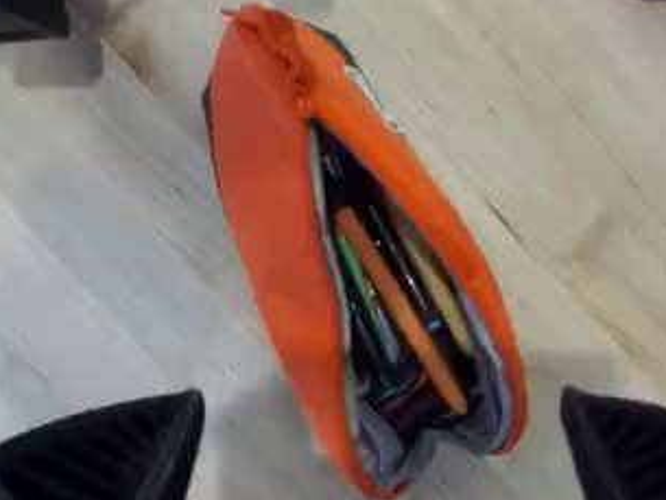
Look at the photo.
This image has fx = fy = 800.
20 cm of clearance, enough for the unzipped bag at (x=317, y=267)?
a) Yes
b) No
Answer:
a) Yes
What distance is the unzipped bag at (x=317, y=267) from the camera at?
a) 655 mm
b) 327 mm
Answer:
b) 327 mm
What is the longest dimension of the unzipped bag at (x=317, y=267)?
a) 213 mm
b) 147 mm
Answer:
a) 213 mm
